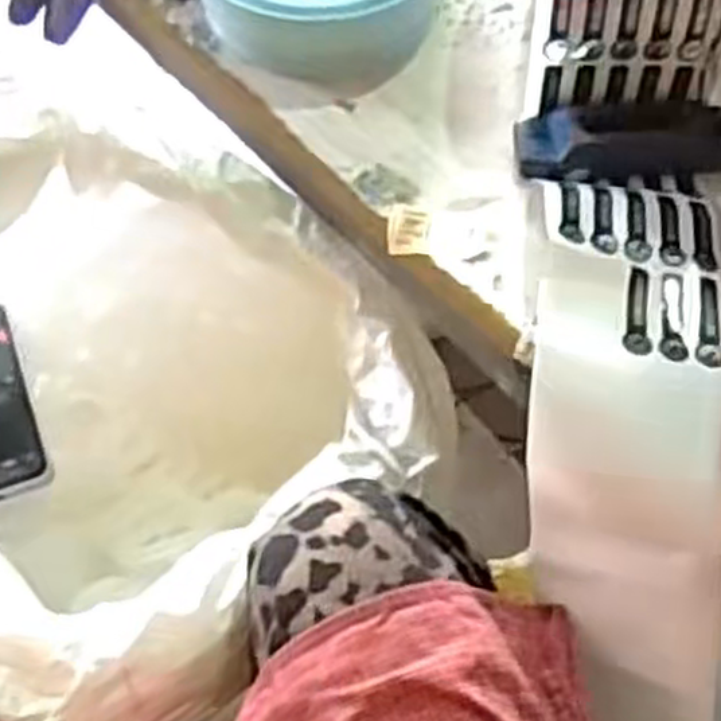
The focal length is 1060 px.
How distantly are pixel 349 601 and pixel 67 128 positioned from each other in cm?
33.6

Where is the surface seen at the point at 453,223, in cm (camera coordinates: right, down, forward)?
(5.3, -7.6, 58.8)

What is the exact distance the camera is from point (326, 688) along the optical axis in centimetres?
48.2

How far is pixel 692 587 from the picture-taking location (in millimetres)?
497

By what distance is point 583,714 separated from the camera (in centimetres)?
52.2

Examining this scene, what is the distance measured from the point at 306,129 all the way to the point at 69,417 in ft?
0.858

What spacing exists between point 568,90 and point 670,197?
3.43 inches

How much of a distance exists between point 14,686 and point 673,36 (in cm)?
48.9

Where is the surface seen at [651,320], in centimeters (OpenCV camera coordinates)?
(14.9, -2.0, 53.2)

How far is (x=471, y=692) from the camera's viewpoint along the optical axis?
18.77 inches

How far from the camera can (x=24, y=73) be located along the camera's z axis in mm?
1523

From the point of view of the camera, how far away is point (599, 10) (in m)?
0.568

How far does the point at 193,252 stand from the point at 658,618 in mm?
423

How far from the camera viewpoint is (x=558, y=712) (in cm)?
51.9

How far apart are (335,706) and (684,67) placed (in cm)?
39.2

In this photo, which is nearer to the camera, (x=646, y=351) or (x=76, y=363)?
(x=646, y=351)

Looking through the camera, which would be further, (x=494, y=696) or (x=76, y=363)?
(x=76, y=363)

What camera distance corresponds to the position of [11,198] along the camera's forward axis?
25.74 inches

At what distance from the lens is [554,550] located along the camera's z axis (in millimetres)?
526

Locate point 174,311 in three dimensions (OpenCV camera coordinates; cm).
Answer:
(-13.1, -3.5, 76.3)
